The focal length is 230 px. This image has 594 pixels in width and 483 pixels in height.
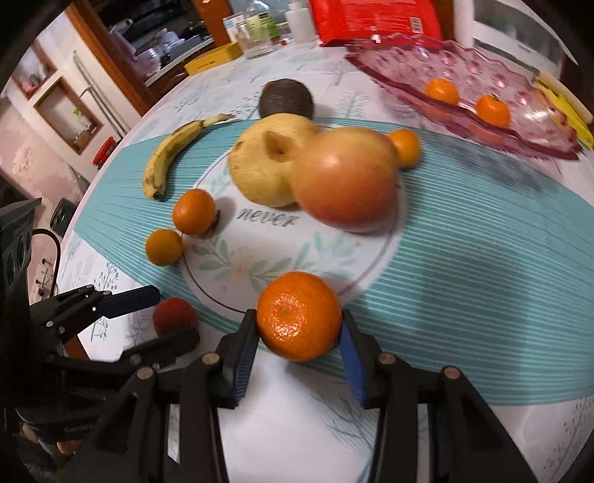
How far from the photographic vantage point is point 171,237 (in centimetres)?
16.7

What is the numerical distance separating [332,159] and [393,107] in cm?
18.1

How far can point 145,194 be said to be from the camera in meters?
0.212

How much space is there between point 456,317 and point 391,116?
20.4 cm

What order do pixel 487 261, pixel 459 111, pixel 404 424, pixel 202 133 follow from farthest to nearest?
pixel 202 133 > pixel 487 261 > pixel 459 111 > pixel 404 424

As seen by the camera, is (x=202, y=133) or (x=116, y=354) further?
(x=202, y=133)

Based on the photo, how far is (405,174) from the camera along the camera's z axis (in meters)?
0.162

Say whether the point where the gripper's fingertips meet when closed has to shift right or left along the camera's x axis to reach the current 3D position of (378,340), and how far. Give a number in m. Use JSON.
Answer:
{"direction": "right", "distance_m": 0.046}

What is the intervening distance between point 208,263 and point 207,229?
0.094 feet

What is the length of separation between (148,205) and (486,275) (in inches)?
13.60

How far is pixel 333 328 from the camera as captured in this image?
102 millimetres

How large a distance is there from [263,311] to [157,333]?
0.302 ft

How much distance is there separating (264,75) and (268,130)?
310 millimetres

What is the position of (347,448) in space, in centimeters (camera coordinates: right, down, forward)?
(3.0, 11.6, 9.8)

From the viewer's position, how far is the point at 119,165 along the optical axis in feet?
1.109

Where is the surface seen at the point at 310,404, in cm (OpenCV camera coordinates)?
(0.8, 9.0, 11.6)

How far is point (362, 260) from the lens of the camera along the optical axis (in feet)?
0.473

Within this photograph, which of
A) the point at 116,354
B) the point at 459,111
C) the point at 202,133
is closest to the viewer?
the point at 459,111

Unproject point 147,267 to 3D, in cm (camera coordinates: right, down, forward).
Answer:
(-15.1, 1.2, 19.2)

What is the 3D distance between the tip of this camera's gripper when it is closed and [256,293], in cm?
4.0

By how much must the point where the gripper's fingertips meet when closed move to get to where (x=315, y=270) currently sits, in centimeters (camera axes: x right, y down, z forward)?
(1.1, -2.7, 2.0)

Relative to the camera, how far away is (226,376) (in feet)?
0.232

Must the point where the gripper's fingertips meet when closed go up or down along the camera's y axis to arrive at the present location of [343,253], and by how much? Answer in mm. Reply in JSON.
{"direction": "up", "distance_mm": 38}

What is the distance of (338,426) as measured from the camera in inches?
4.17

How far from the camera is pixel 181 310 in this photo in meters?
0.138

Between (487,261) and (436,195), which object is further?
(436,195)

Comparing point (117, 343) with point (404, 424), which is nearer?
point (404, 424)
